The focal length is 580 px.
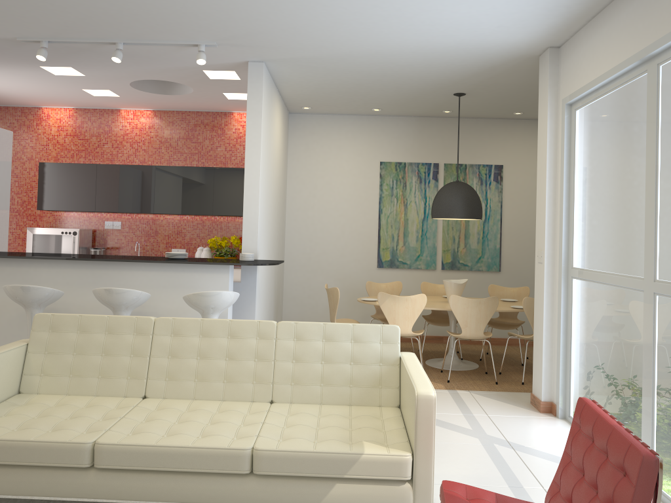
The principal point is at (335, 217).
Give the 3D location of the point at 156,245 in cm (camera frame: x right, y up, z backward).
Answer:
(-255, -40, -827)

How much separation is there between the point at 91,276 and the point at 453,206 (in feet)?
12.6

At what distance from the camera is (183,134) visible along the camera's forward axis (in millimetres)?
8309

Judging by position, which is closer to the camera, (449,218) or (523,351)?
(449,218)

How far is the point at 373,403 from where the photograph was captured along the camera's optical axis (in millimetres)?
3535

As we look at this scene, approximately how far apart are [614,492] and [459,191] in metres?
4.85

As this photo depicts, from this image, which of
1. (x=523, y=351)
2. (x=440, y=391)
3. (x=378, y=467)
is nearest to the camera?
(x=378, y=467)

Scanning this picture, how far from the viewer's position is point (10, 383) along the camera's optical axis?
11.5 ft

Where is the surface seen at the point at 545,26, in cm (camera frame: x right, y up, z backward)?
(167, 152, -462)

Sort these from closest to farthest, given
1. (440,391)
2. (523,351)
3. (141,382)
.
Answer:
(141,382) < (440,391) < (523,351)

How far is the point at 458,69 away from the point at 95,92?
180 inches

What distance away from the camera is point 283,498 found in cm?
281

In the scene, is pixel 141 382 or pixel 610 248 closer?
pixel 141 382

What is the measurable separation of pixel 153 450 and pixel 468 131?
21.4ft

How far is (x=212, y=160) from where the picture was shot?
27.2ft

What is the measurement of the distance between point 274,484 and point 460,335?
3.57 meters

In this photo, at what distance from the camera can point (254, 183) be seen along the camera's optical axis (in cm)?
577

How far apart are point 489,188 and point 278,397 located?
5470 mm

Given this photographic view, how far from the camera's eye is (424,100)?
7282 mm

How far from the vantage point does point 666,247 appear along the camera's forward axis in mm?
3411

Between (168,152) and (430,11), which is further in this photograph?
(168,152)

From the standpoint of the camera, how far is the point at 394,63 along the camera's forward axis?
576 cm

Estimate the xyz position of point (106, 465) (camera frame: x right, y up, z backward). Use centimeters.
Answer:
(-112, -121, -282)
